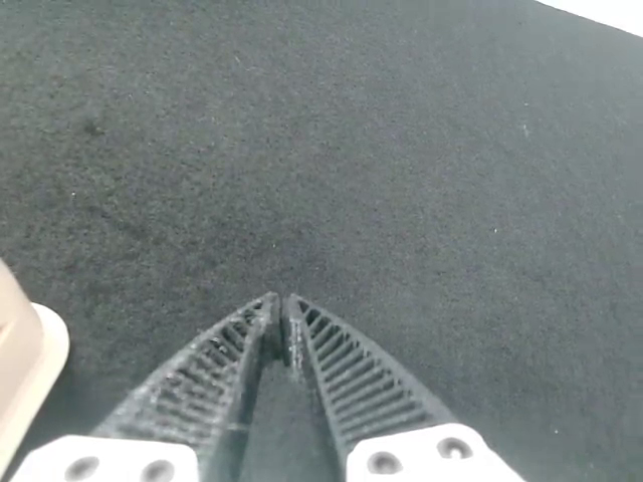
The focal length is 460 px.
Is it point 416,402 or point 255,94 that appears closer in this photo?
point 416,402

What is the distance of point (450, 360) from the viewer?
0.175 metres

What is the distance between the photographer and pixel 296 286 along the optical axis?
0.178 meters

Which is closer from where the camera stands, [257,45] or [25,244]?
[25,244]

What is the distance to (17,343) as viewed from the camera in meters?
0.128

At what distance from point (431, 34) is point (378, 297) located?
177 mm

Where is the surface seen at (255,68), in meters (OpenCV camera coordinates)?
(-0.031, -0.084, 0.233)

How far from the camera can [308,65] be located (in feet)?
0.792

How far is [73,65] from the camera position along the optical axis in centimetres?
21.3

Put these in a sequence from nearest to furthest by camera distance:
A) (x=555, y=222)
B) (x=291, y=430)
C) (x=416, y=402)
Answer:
(x=416, y=402) → (x=291, y=430) → (x=555, y=222)

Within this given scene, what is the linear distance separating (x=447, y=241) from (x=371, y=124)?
0.071 metres

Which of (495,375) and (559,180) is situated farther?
(559,180)

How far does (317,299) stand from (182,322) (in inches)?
2.00

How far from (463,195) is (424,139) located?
36 millimetres

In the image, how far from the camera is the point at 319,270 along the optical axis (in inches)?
7.22

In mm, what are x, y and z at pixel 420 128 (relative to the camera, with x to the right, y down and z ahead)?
(54, -54, 234)

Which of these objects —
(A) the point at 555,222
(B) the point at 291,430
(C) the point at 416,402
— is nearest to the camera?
(C) the point at 416,402

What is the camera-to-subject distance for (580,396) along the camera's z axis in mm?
178

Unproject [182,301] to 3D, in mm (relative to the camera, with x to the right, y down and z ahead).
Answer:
(-49, 25, 168)

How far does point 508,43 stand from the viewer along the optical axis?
11.17 inches

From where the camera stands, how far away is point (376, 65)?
0.823 feet

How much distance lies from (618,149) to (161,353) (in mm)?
257

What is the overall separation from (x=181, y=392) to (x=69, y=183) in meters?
0.128
